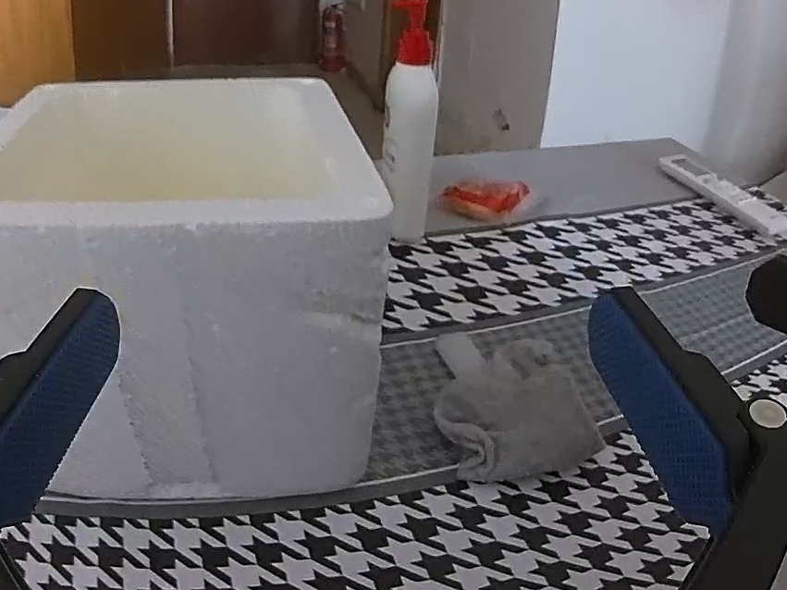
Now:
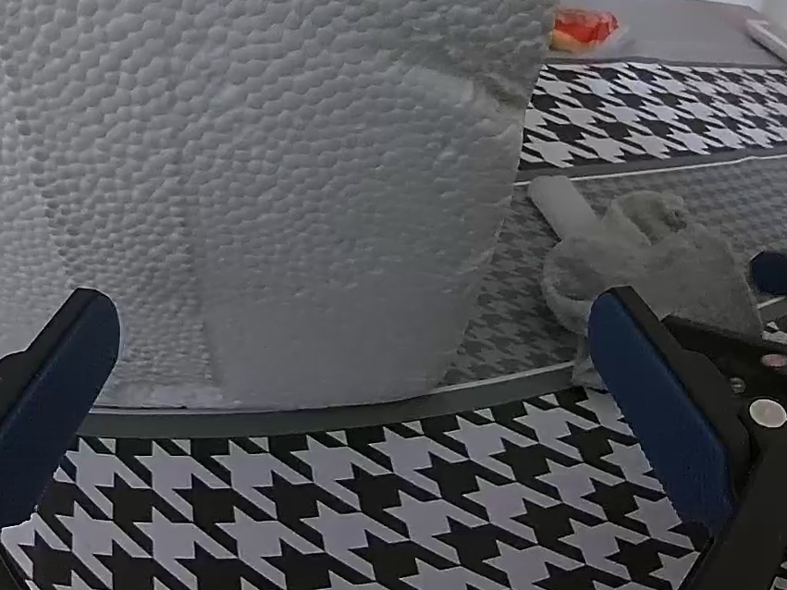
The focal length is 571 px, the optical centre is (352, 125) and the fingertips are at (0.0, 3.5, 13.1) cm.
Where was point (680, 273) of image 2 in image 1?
[536, 401]
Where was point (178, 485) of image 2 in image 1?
[192, 545]
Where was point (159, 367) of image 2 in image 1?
[176, 471]
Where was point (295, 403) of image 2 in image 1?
[265, 494]
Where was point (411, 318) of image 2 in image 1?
[327, 436]
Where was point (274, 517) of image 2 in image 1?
[254, 562]
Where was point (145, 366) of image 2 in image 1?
[168, 470]
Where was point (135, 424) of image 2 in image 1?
[161, 510]
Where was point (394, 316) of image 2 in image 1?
[317, 435]
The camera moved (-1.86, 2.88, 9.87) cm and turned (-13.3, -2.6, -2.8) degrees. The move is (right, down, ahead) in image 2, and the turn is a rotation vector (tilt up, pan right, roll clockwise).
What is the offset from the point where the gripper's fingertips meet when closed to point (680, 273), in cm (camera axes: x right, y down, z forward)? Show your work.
Match in image 1: (536, 401)
Lens distortion: too large to triangulate
Depth by eye: about 17.4 cm
Right of the camera: about 11.7 cm
Down from the camera: about 5.3 cm
From the fingertips = (right, down, depth) - fingertips = (11.7, 5.3, 17.4) - (0.0, 3.5, 13.1) = (11.7, 1.8, 4.3) cm
Between the fingers? no
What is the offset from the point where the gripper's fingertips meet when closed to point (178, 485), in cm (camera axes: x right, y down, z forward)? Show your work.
Match in image 1: (192, 545)
Lens distortion: too large to triangulate
Depth by eye: about 13.3 cm
Right of the camera: about -4.9 cm
Down from the camera: about 10.2 cm
From the fingertips = (right, down, depth) - fingertips = (-4.9, 10.2, 13.3) - (0.0, 3.5, 13.1) = (-4.9, 6.7, 0.2) cm
Between the fingers? no
